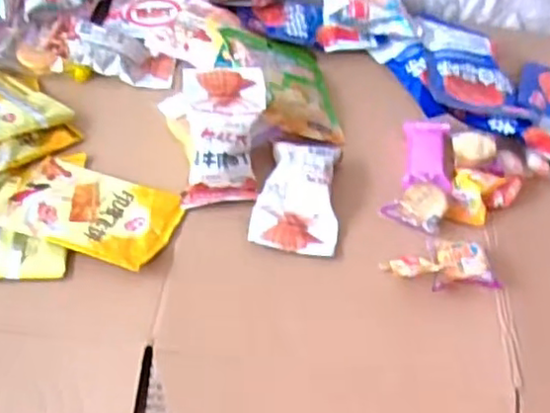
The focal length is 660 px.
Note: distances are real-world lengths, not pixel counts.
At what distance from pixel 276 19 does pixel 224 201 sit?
11.30 inches

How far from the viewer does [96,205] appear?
603 mm

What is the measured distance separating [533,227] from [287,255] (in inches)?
9.17

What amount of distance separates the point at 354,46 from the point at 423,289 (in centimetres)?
34.3

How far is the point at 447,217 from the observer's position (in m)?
0.622

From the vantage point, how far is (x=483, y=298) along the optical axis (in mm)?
563

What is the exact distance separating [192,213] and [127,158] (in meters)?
0.114

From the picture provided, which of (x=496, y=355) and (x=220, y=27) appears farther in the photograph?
(x=220, y=27)

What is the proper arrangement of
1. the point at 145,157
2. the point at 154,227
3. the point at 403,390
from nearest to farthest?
the point at 403,390
the point at 154,227
the point at 145,157

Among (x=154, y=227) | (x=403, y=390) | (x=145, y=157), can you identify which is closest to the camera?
(x=403, y=390)

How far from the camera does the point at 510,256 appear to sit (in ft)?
1.960

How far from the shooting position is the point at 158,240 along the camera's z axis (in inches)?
22.79

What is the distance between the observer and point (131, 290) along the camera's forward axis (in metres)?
0.542

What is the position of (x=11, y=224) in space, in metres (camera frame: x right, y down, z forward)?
(-0.234, 0.016, 0.574)

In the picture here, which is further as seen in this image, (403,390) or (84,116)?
(84,116)

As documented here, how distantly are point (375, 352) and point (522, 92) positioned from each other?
1.223ft

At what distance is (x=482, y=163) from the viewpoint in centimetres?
65.3

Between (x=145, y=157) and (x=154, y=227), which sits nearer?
(x=154, y=227)

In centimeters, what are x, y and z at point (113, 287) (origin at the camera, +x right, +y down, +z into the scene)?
(-13.5, 6.7, 54.4)

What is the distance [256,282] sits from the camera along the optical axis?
22.11 inches

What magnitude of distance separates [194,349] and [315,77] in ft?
1.164

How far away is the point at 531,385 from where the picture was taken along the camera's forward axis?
51.5cm

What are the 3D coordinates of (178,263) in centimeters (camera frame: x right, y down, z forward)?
(-8.3, 4.9, 56.6)
